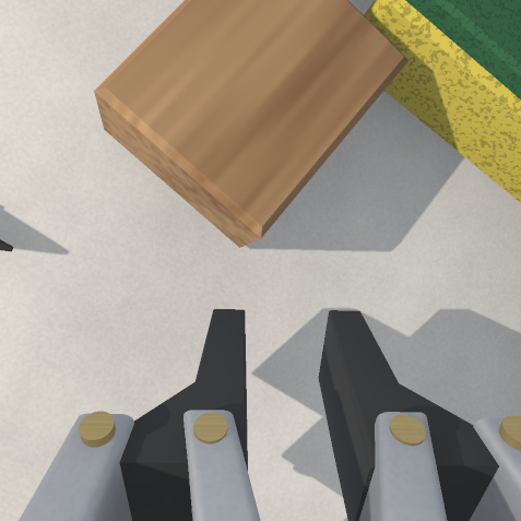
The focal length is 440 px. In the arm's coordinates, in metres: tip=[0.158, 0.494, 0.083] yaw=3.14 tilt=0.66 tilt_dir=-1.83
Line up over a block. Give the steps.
Block: pixel (247, 99)
Spot straight below the gripper: (266, 338)
Offset right in the image ~ -0.010 m
Offset up in the image ~ 0.046 m
Image right, in the arm's axes = (cos(yaw), sin(yaw)) = (cos(3.14), sin(3.14)) = (-1.000, 0.002)
Image up, in the arm's axes = (-sin(yaw), cos(yaw)) = (-0.002, -1.000)
Move = offset right * image right + offset up * image up = -0.010 * (-1.000, 0.002) + 0.046 * (-0.002, -1.000) = (0.010, -0.046) m
Goal = tip + move = (0.158, 0.494) + (0.010, -0.046) = (0.168, 0.448) m
Length of the move = sqrt(0.010**2 + (-0.046)**2) = 0.047 m
Lined up to begin with (within 0.02 m)? 0.047 >= 0.02, so no
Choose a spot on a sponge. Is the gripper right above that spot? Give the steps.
Sponge: pixel (500, 91)
Spot straight below the gripper: (266, 338)
Offset right in the image ~ 0.043 m
Offset up in the image ~ 0.052 m
Image right, in the arm's axes = (cos(yaw), sin(yaw)) = (cos(3.14), sin(3.14)) = (-1.000, 0.002)
Image up, in the arm's axes = (-sin(yaw), cos(yaw)) = (-0.002, -1.000)
Move = offset right * image right + offset up * image up = 0.043 * (-1.000, 0.002) + 0.052 * (-0.002, -1.000) = (-0.043, -0.052) m
Goal = tip + move = (0.158, 0.494) + (-0.043, -0.052) = (0.115, 0.442) m
Length of the move = sqrt((-0.043)**2 + (-0.052)**2) = 0.067 m
Lined up (within 0.02 m)? 0.067 >= 0.02, so no
